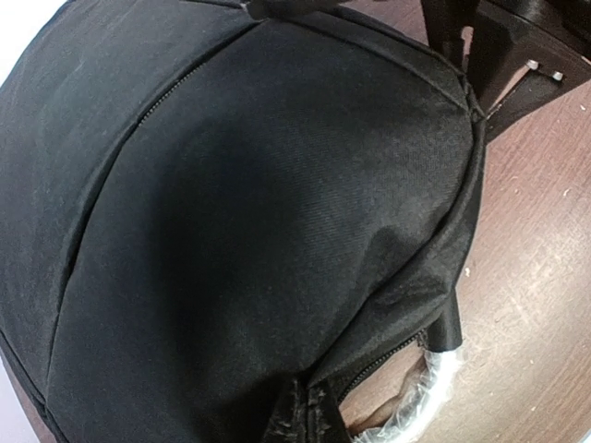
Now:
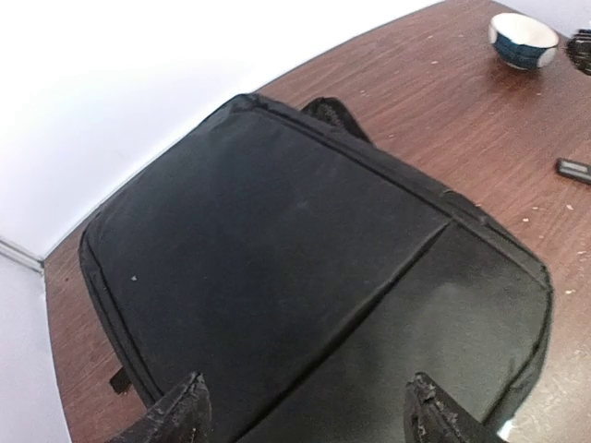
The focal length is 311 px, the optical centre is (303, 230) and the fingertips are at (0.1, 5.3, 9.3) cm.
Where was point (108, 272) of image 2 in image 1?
out of view
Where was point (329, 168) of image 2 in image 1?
[122, 15]
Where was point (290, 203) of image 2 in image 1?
[69, 72]
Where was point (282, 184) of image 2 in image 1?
[72, 54]
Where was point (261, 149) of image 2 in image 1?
[71, 26]
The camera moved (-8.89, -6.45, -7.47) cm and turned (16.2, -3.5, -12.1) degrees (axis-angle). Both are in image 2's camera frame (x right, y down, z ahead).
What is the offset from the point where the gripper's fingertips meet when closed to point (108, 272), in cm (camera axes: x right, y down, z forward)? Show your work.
In image 1: out of view, so can't triangulate
Estimated depth ≈ 26.0 cm
Right of the camera ≈ -18.9 cm
Down from the camera ≈ 4.1 cm
Offset = (right, down, depth) − fingertips = (-18.9, 4.1, 26.0) − (0.1, 5.3, 9.3) = (-19.0, -1.2, 16.7) cm
Is that point where the fingertips would close? no
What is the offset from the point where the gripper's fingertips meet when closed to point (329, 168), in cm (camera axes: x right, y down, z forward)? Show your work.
In image 1: (122, 15)
Lens distortion: too large to triangulate
Estimated depth ≈ 25.3 cm
Right of the camera ≈ 2.1 cm
Down from the camera ≈ -5.2 cm
Offset = (right, down, depth) − fingertips = (2.1, -5.2, 25.3) − (0.1, 5.3, 9.3) = (2.0, -10.5, 16.0) cm
Is that point where the fingertips would close? no
